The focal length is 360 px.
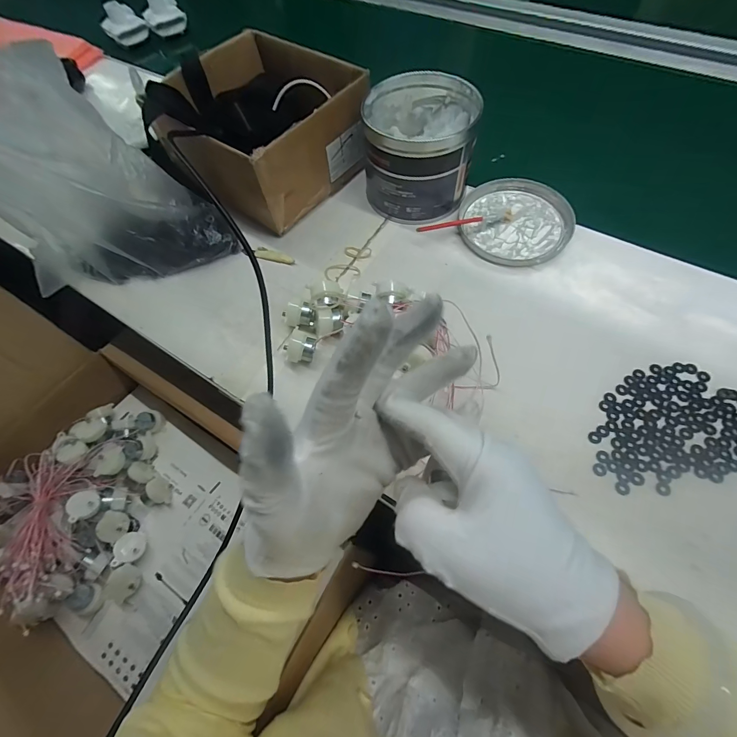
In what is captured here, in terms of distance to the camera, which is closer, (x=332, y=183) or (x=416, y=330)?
(x=416, y=330)

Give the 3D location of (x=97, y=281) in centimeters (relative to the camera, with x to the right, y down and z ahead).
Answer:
(-32.6, -10.5, 43.0)

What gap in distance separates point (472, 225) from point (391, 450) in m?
0.331

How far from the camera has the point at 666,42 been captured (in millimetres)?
582

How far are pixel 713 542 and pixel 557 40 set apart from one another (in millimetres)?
749

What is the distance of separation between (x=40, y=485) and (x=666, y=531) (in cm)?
64.1

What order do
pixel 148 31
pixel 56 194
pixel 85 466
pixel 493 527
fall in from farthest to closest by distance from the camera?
pixel 148 31, pixel 85 466, pixel 56 194, pixel 493 527

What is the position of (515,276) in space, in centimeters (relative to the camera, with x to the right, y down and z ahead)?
(16.5, -10.4, 40.3)

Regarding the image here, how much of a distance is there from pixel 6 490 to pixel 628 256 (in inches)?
30.65

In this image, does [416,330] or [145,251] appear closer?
[416,330]

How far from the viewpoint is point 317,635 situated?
34.3cm

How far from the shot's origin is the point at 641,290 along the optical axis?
37.4 cm

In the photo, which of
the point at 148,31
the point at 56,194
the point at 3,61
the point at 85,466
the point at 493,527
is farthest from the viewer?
the point at 148,31

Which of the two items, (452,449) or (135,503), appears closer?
(452,449)

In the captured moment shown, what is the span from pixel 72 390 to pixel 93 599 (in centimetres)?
26.0

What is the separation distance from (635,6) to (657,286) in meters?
0.942

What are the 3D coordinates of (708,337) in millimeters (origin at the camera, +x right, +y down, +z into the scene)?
(330, -30, 347)

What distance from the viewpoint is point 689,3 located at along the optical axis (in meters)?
0.780

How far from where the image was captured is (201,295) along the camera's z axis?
0.420 meters

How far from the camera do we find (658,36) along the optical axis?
0.588 meters

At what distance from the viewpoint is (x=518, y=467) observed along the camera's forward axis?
184 millimetres

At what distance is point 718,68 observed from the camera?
0.539 m

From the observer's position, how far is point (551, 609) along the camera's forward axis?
161 millimetres
